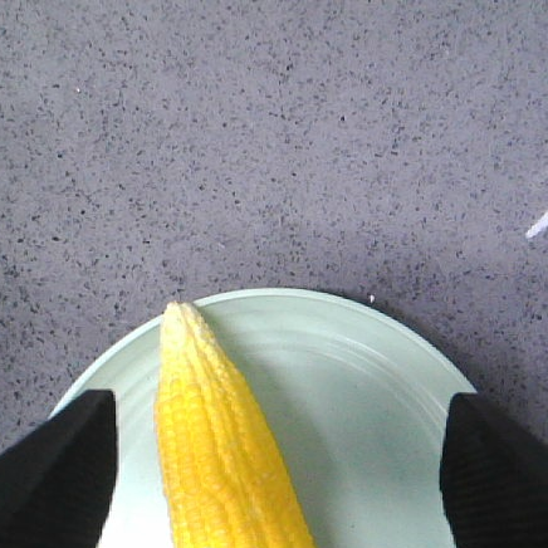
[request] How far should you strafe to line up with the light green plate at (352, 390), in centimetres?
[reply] From here, 2.9 cm right.
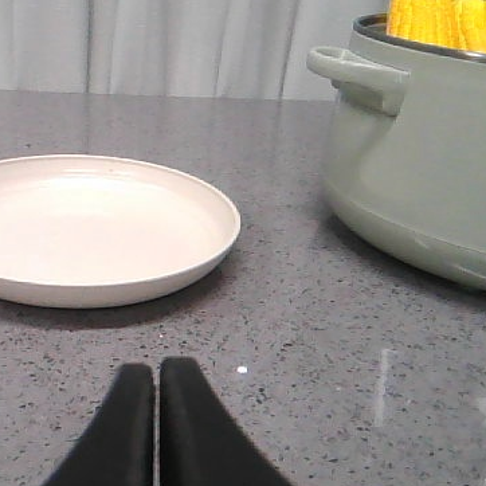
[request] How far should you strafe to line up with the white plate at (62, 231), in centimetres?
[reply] From here, 5.3 cm left.
